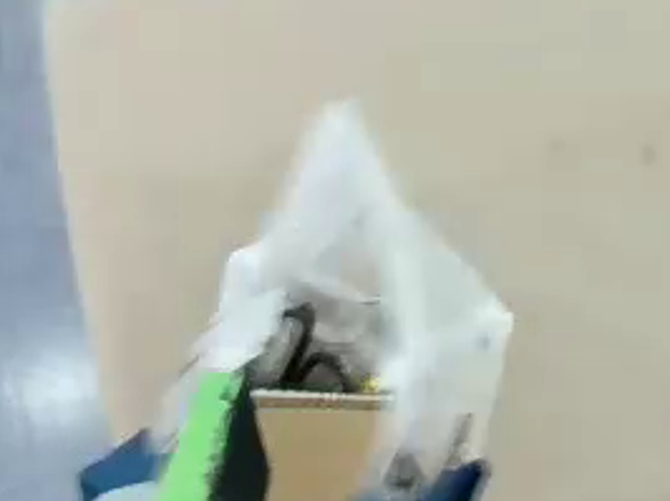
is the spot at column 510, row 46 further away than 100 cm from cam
No
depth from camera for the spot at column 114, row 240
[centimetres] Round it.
60 cm
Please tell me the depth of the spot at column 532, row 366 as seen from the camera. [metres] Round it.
0.55 m
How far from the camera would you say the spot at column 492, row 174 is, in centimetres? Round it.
56 cm
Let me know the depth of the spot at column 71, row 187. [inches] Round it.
24 in
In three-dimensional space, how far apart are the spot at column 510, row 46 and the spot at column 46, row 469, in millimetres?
1372 mm
